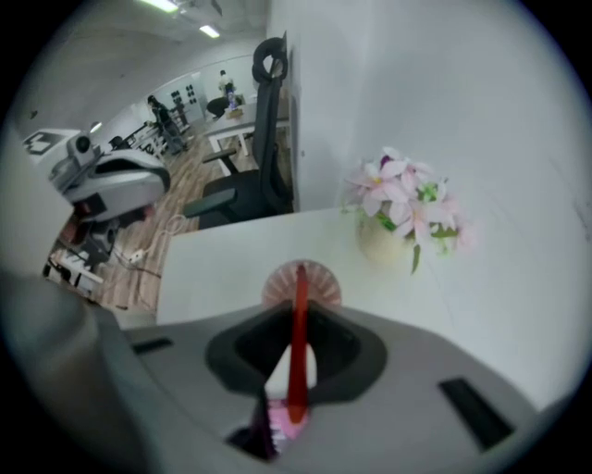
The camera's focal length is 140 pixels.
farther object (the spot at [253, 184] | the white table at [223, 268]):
spot at [253, 184]
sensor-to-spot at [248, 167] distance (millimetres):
1751
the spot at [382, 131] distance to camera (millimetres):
295
